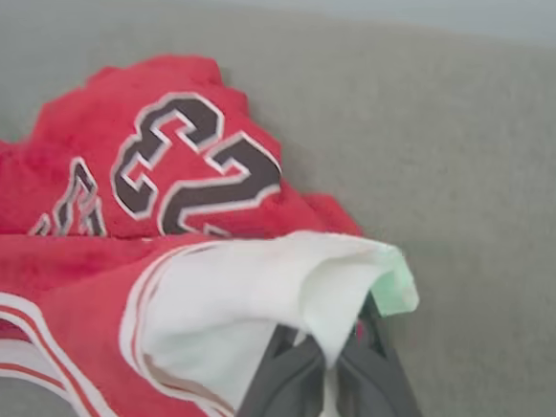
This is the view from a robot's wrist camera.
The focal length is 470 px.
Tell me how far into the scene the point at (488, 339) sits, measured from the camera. ~8.6 in
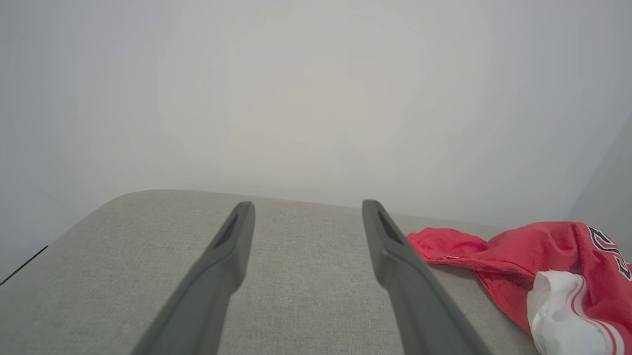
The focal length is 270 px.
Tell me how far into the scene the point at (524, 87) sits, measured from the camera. ~20.8 in
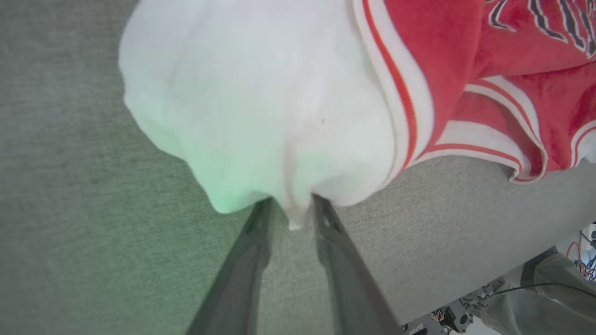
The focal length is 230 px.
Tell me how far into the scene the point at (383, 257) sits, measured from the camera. ~5.9 in
